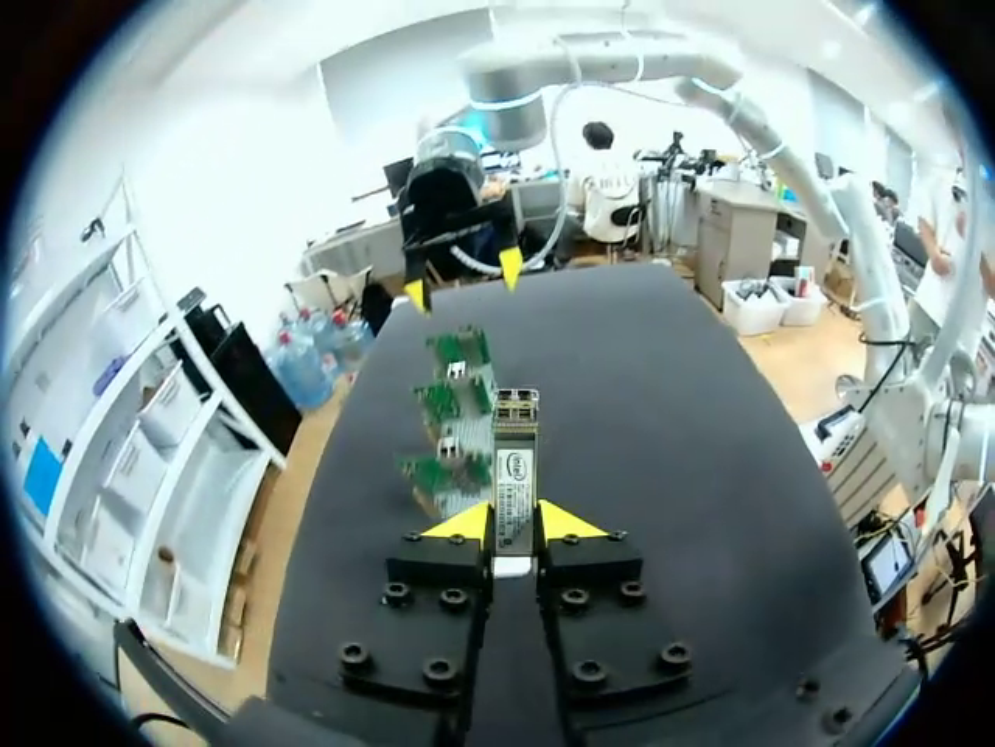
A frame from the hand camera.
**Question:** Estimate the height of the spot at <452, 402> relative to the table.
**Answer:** 127mm.

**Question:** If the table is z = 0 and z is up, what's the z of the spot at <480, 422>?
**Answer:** 102mm.

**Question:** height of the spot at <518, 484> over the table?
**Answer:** 216mm.

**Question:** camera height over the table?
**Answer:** 318mm.

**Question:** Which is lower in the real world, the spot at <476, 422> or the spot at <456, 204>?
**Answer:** The spot at <476, 422>.

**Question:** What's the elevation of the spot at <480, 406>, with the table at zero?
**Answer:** 119mm.

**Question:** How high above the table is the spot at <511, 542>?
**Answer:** 203mm.

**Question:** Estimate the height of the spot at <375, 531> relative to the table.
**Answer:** 0mm.

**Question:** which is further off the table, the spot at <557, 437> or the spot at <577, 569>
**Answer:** The spot at <577, 569>.

